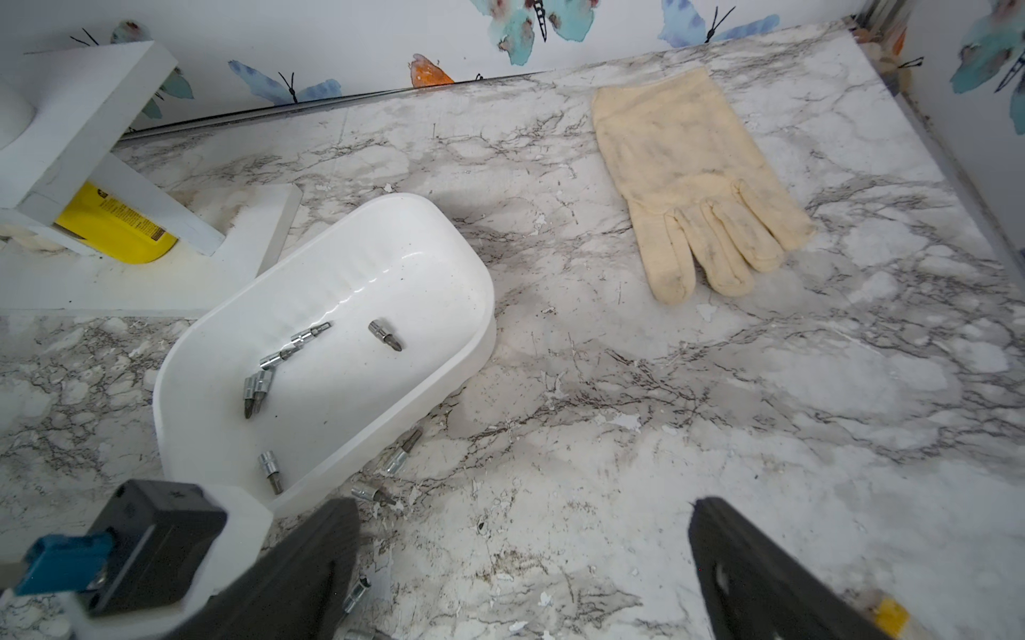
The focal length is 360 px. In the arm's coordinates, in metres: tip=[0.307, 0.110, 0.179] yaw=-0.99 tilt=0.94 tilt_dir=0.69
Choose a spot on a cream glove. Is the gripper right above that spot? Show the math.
Cream glove: at (693, 183)
Spot straight below the gripper: (553, 517)
Offset right in the image: about 0.136 m
Offset up in the image: about 0.251 m
Image right, in the arm's axes = (cos(yaw), sin(yaw)) = (cos(-0.99), sin(-0.99)) = (0.549, -0.836)
Image up, in the arm's axes = (-sin(yaw), cos(yaw)) = (0.836, 0.549)
Move = offset right * image right + offset up * image up = 0.136 * (0.549, -0.836) + 0.251 * (0.836, 0.549) = (0.284, 0.024) m
New position = tip + move = (0.307, 0.110) + (0.284, 0.024) = (0.591, 0.134) m
Length of the move = sqrt(0.284^2 + 0.024^2) = 0.285 m
Lined up (within 0.02 m)? 0.285 >= 0.02, so no
